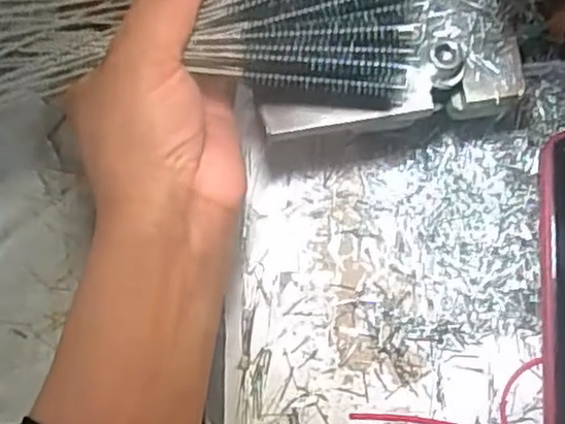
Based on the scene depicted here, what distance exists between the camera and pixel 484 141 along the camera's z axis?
369 millimetres

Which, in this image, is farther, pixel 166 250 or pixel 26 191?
pixel 26 191

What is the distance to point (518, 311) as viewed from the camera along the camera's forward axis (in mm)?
357

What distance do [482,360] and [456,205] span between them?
0.268ft

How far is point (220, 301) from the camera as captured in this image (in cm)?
29.3

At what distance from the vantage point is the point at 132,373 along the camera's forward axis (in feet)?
0.879

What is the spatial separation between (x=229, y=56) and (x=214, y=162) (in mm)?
44

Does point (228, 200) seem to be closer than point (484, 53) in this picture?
Yes

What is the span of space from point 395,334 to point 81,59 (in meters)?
0.197

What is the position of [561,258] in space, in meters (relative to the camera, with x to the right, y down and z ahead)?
(0.141, 0.024, 0.348)

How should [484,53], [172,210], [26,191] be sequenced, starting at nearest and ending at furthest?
[172,210], [484,53], [26,191]

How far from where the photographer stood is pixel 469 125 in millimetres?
371

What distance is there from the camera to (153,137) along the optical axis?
26.8 cm

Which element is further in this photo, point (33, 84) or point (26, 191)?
point (26, 191)

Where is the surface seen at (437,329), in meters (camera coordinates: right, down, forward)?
(0.081, 0.061, 0.357)

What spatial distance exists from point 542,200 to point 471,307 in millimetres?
66

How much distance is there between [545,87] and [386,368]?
0.167 metres

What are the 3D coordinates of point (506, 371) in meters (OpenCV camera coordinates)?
(0.116, 0.083, 0.352)

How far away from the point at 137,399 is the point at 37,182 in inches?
6.65

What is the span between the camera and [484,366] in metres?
0.353

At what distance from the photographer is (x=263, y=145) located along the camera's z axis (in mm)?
381

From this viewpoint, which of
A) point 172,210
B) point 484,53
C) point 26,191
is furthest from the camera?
point 26,191

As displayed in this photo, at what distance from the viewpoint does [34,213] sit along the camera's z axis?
15.18 inches
